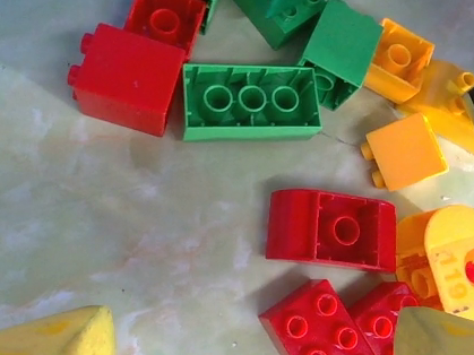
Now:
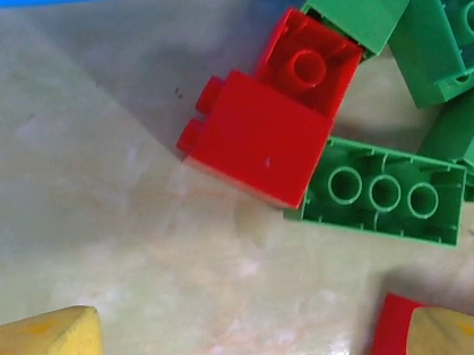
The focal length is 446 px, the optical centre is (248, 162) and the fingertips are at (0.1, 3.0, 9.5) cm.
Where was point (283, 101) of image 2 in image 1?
[142, 39]
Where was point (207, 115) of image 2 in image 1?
[84, 59]
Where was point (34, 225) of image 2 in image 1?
out of view
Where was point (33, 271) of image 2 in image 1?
out of view
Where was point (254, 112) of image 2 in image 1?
[120, 49]
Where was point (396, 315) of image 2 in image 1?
[284, 205]
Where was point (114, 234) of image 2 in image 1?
[31, 178]
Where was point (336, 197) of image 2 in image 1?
[213, 107]
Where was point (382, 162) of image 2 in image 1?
[247, 78]
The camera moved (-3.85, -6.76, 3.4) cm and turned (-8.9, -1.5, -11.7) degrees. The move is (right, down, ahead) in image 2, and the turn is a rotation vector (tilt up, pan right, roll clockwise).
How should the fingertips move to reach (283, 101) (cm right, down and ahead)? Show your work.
Match in image 1: (142, 39)
Lens distortion: small
With the camera's turn undone = (142, 39) rotated by (8.9, 1.5, 11.7) degrees = (184, -58)
Parallax in y = -58 - 101 = -159 px
Pixels from centre = -58 - 162 = -220 px
Depth = (focal length · move down - pixels from centre · move ahead) / parallax = (446 · (-6.76) - (-220) · 3.4) / (-159) = (-3014.96 - (-748)) / (-159) = -2266.96 / (-159) = 14.3 cm
Right of the camera = (x - centre x) · depth / focal length = (283 - 248) · 14.3 / 446 = 1.1 cm
Down from the camera = (y - centre y) · depth / focal length = (101 - 162) · 14.3 / 446 = -2.0 cm
Offset = (right, down, depth) - fingertips = (1.1, -2.0, 14.3) - (0.1, 3.0, 9.5) = (1.0, -5.0, 4.8) cm
Between the fingers? no
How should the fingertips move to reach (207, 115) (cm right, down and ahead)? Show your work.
Match in image 1: (84, 59)
Lens distortion: small
With the camera's turn undone = (84, 59) rotated by (8.9, 1.5, 11.7) degrees = (121, -48)
Parallax in y = -48 - 115 = -163 px
Pixels from centre = -48 - 162 = -210 px
Depth = (focal length · move down - pixels from centre · move ahead) / parallax = (446 · (-6.76) - (-210) · 3.4) / (-163) = (-3014.96 - (-714)) / (-163) = -2300.96 / (-163) = 14.1 cm
Right of the camera = (x - centre x) · depth / focal length = (207 - 248) · 14.1 / 446 = -1.3 cm
Down from the camera = (y - centre y) · depth / focal length = (115 - 162) · 14.1 / 446 = -1.5 cm
Offset = (right, down, depth) - fingertips = (-1.3, -1.5, 14.1) - (0.1, 3.0, 9.5) = (-1.4, -4.5, 4.6) cm
Between the fingers? no
